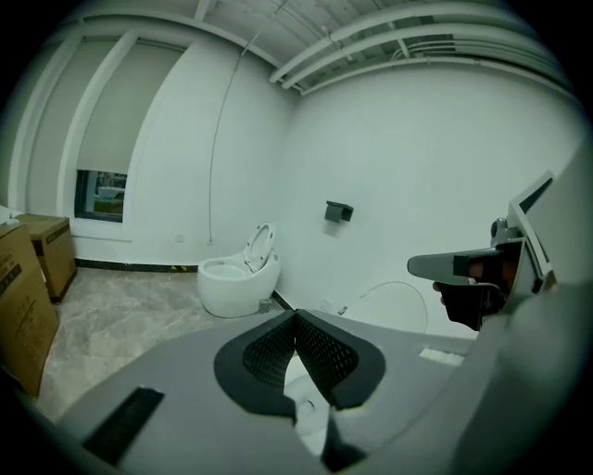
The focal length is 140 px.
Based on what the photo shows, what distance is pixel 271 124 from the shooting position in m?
1.473

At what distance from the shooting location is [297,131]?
4.893ft

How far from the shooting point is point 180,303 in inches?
37.00

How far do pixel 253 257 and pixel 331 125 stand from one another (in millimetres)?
1454

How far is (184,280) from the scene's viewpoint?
1.255 metres

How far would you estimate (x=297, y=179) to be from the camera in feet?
4.623

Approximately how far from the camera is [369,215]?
0.871m

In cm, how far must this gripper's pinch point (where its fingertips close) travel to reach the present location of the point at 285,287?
136.9

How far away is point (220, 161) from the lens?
1.298 meters

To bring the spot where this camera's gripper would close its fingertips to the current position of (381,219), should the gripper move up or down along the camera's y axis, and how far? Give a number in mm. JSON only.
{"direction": "up", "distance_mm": 173}

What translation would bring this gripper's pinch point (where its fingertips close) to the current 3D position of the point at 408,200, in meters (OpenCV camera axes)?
(0.659, -0.276, 0.583)

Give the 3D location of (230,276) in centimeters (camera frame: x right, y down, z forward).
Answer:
(-56.3, 32.4, 110.6)

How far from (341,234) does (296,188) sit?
0.717 m

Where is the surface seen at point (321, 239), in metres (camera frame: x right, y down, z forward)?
(0.209, 0.015, 1.134)

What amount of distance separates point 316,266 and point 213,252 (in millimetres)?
1258

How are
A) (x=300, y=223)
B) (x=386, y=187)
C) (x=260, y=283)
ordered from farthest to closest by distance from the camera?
1. (x=300, y=223)
2. (x=260, y=283)
3. (x=386, y=187)

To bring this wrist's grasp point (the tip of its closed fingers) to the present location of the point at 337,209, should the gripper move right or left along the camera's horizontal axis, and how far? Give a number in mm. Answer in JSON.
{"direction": "right", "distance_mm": 278}

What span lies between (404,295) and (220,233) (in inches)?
69.08

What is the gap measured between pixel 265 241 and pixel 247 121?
1432 millimetres

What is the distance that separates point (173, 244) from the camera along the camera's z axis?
1.244m

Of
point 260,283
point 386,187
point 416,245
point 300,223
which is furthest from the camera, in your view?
point 300,223

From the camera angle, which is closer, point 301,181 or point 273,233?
point 273,233

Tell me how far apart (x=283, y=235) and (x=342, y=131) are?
117.3 centimetres

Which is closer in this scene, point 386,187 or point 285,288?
point 386,187

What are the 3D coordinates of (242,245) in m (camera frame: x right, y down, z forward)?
(-0.714, 0.097, 1.776)

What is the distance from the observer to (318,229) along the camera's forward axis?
117.4 centimetres

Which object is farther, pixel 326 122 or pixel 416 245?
pixel 326 122
